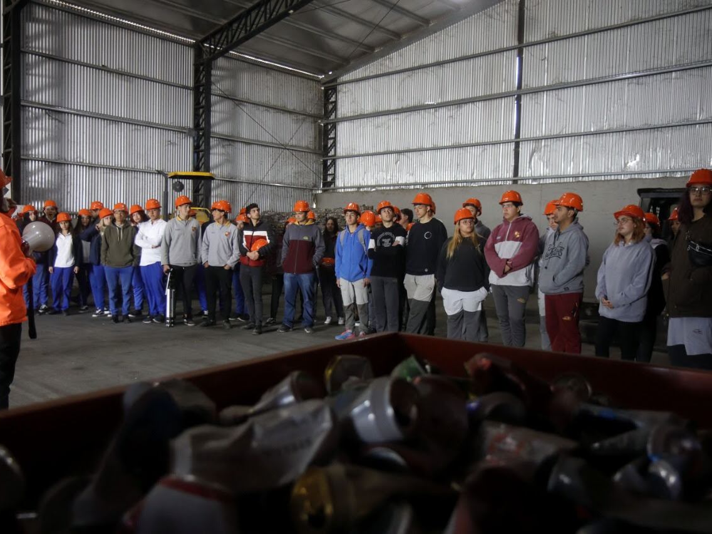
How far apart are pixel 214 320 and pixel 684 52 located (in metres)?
11.5

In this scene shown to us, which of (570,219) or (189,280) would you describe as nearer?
(570,219)

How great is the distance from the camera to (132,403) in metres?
1.10

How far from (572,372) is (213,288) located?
728 cm

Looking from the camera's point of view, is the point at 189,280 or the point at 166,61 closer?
the point at 189,280

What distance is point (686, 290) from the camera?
146 inches

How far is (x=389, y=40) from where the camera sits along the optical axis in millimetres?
17813

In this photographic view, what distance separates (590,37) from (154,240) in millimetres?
11390

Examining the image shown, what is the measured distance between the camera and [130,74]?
49.6 feet

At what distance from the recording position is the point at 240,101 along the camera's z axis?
17.5 m

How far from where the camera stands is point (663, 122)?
13.0m

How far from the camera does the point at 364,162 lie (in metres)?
18.6

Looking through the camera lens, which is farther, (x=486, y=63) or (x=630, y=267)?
(x=486, y=63)

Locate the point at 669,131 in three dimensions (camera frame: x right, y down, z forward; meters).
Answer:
(6.99, -3.03, 12.90)

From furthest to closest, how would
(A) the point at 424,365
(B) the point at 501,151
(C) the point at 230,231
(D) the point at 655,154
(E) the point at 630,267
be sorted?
(B) the point at 501,151, (D) the point at 655,154, (C) the point at 230,231, (E) the point at 630,267, (A) the point at 424,365

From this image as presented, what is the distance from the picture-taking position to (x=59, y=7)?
1355 cm

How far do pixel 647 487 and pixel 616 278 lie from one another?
413 cm

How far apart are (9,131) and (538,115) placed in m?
12.8

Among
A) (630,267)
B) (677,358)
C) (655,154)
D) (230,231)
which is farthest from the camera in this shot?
(655,154)

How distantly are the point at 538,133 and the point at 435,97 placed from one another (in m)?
3.41

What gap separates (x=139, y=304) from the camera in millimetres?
8980

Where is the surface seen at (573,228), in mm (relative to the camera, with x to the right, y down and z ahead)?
(2005, -357, 5302)

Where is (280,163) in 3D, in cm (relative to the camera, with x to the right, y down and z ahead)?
(-249, -342, 1882)
